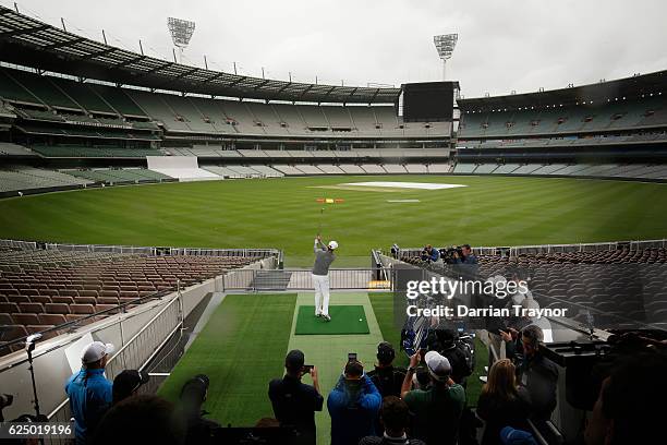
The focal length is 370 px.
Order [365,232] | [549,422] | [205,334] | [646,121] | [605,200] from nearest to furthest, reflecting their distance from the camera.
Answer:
[549,422], [205,334], [365,232], [605,200], [646,121]

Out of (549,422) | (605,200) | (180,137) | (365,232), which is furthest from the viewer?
(180,137)

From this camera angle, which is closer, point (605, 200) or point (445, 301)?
point (445, 301)

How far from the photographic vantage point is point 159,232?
24.3 meters

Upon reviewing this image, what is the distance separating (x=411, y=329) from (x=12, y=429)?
5035 mm

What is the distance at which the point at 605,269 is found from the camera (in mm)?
9141

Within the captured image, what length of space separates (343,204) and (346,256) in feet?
59.3

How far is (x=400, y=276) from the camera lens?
29.8 ft

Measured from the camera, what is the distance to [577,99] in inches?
2950

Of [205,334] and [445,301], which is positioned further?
[205,334]

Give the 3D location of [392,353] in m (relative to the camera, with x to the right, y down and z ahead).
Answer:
(0.62, 1.37, 3.84)

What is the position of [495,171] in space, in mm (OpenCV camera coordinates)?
(33861, -10603, 77312)

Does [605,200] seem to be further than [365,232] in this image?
Yes

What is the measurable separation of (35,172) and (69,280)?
46287 millimetres

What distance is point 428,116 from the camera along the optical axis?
7819cm

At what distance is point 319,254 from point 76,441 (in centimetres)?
586

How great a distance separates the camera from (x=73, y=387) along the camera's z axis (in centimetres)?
344

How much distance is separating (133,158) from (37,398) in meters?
68.4

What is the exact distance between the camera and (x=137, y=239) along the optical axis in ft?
74.2

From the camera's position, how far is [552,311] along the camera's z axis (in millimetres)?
5750

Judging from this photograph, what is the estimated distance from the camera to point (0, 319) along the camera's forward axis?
6.49m

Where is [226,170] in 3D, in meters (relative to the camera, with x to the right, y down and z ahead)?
(-21.57, -10.40, 74.25)

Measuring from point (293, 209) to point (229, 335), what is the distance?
2488 cm
